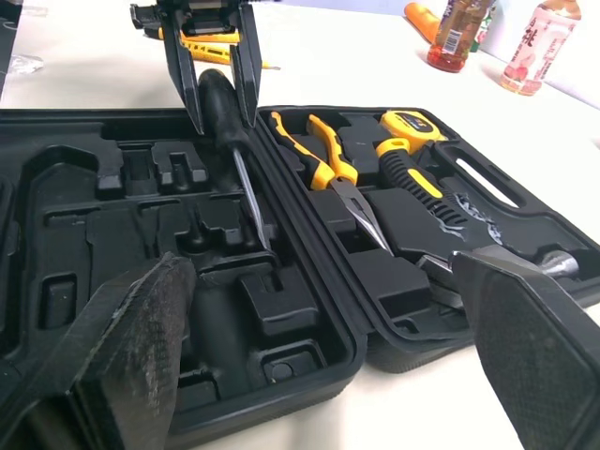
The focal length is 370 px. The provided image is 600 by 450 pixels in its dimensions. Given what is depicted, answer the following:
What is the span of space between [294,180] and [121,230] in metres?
0.105

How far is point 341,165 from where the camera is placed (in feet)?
0.848

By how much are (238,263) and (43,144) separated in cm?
15.0

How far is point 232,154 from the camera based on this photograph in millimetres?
224

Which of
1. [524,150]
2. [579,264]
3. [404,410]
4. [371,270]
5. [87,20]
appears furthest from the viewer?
[87,20]

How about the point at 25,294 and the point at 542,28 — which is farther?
the point at 542,28

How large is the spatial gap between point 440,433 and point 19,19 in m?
0.573

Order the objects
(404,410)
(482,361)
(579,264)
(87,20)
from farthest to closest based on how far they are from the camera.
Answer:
(87,20)
(579,264)
(404,410)
(482,361)

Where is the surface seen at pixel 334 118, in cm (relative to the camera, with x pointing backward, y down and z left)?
(-32.8, -9.5, -3.0)

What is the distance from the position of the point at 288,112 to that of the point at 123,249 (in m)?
0.184

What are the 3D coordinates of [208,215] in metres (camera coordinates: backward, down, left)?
(-0.209, -0.006, 0.052)

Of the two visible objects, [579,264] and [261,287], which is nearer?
[261,287]

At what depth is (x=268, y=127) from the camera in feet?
0.951

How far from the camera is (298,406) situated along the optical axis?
0.462 ft

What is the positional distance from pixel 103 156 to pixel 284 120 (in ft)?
0.467

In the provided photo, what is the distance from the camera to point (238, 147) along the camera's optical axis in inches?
8.77

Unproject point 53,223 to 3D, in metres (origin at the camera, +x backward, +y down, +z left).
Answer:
(-0.202, -0.001, 0.136)

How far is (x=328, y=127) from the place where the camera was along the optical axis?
30.0 cm

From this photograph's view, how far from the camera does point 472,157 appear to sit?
30.6 cm

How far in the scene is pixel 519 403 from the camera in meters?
0.071

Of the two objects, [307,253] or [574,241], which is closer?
[307,253]

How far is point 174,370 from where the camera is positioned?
0.083 meters

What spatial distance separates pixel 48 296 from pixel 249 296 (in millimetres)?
93
